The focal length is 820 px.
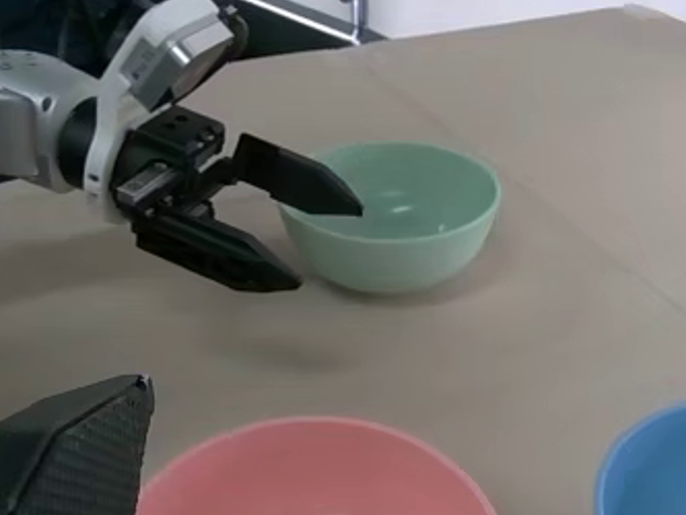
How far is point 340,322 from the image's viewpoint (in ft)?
1.48

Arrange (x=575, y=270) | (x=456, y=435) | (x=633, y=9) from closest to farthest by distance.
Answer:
(x=456, y=435)
(x=575, y=270)
(x=633, y=9)

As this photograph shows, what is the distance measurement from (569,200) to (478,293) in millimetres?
136

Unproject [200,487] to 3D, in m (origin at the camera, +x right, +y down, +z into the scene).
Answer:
(-0.053, 0.086, 0.300)

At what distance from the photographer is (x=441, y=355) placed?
1.396ft

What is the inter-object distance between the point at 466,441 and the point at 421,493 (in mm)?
64

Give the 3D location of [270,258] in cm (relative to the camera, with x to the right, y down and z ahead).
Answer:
(-3.3, 0.1, 38.1)

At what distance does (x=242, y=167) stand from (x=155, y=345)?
0.11 metres

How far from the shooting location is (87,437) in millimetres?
80

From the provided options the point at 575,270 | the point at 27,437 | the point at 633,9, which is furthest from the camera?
the point at 633,9

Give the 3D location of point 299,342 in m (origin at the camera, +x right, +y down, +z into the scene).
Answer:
(-0.023, 0.047, 0.437)

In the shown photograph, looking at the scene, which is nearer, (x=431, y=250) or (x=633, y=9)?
(x=431, y=250)

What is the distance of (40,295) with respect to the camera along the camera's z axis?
1.556ft

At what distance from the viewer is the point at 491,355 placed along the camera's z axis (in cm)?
42.5

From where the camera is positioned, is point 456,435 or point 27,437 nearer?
point 27,437

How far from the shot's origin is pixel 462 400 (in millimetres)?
394

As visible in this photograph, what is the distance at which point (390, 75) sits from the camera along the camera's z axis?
0.78 m

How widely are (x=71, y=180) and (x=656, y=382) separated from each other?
0.31 meters

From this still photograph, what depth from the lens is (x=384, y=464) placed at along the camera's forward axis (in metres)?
0.32

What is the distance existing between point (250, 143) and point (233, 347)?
108mm

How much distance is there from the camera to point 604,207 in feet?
1.84

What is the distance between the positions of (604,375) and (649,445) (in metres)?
0.11
